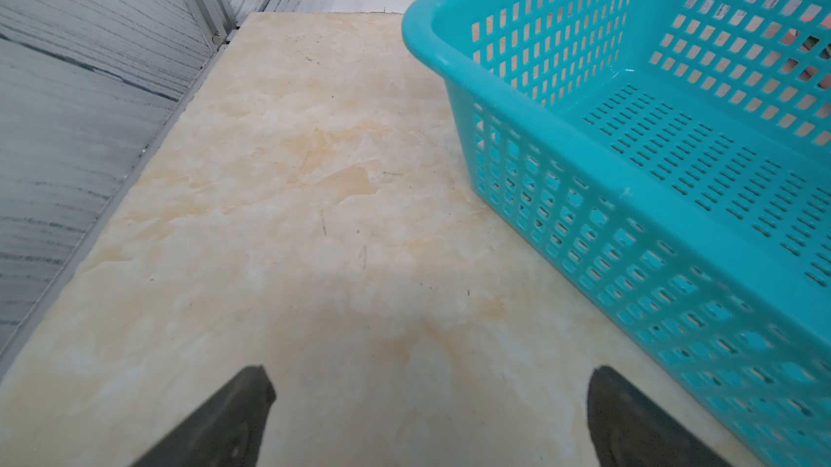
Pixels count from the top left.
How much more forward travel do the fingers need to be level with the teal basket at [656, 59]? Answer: 22.8 centimeters
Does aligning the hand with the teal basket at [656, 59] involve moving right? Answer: yes
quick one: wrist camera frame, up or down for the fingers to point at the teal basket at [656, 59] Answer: up
